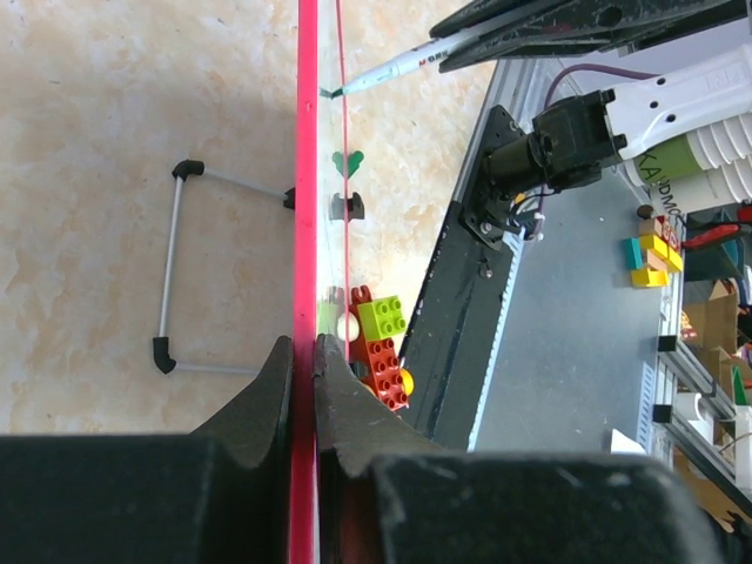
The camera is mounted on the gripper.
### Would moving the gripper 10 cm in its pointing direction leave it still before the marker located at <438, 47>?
yes

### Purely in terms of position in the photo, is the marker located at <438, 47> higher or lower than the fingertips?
In the photo, the marker located at <438, 47> appears higher than the fingertips.

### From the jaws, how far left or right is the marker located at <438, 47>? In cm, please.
Something like 6.4 cm right.

